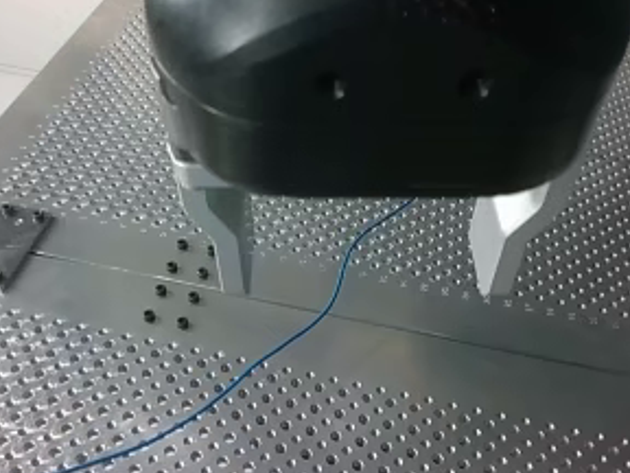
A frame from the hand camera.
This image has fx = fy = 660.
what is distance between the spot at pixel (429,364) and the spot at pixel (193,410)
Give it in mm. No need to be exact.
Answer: 204mm
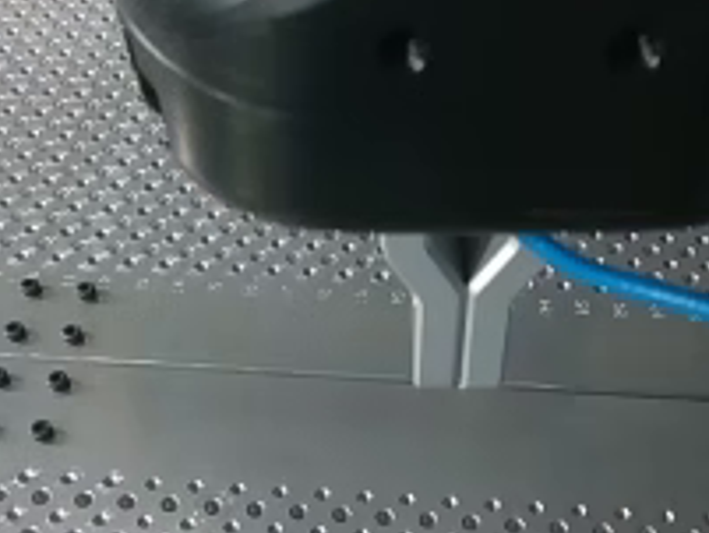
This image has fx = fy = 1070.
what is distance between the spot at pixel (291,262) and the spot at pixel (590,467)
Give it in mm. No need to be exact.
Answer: 200mm
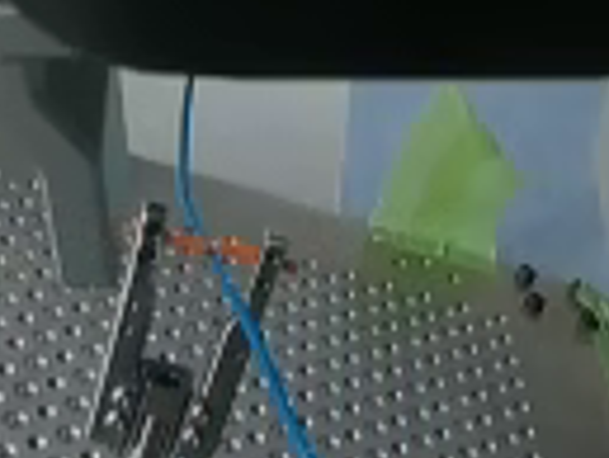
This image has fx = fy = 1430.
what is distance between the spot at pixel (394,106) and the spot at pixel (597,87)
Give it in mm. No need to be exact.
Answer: 153mm
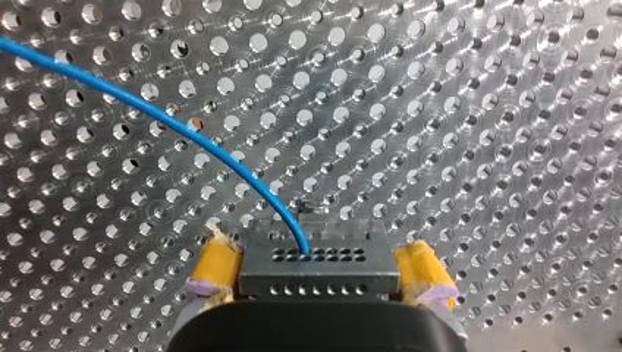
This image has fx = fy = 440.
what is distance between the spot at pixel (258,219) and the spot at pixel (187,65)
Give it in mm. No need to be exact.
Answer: 96mm
